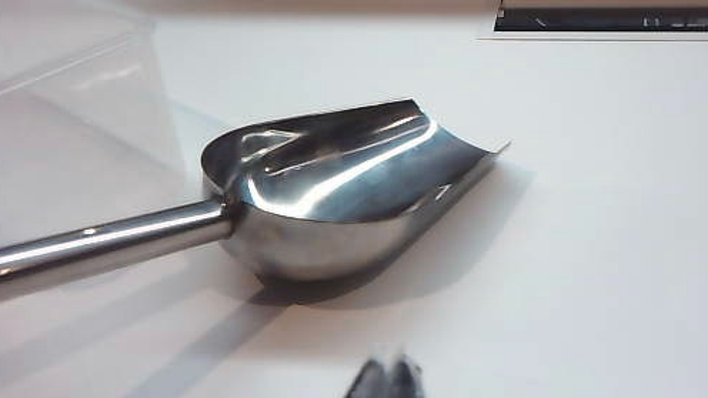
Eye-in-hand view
**Please report the distance between the fingertips and the scoop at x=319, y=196. Answer in a sentence.**
The distance from the fingertips to the scoop is 26 cm.

